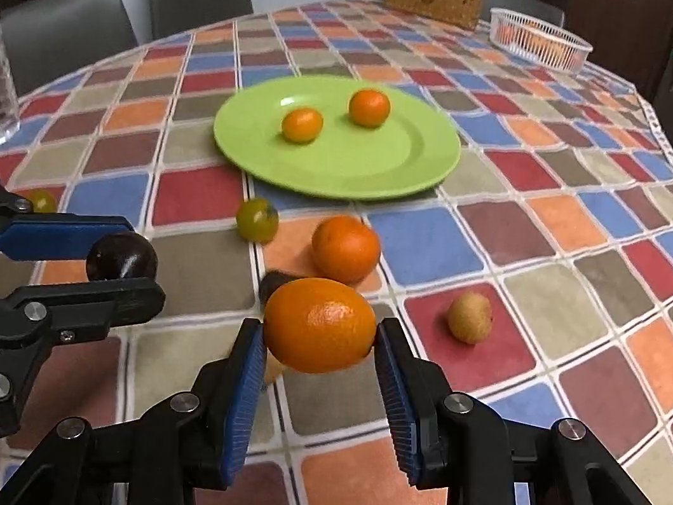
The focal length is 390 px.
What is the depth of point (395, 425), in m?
0.085
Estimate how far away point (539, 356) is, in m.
0.198
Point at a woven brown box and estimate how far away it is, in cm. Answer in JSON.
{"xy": [450, 4], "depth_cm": 84.5}
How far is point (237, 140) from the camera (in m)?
0.316
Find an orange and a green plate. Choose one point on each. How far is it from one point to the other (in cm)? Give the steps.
Orange: at (319, 325), depth ≈ 11.1 cm
Green plate: at (404, 156), depth ≈ 33.1 cm
Gap across the image ≈ 11.4 cm
Depth gap = 33.1 - 11.1 = 22.0 cm
Total distance = sqrt(gap across the image^2 + depth gap^2) = sqrt(11.4^2 + 22.0^2) = 24.8 cm
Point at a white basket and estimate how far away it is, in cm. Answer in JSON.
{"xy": [531, 39], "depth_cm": 68.7}
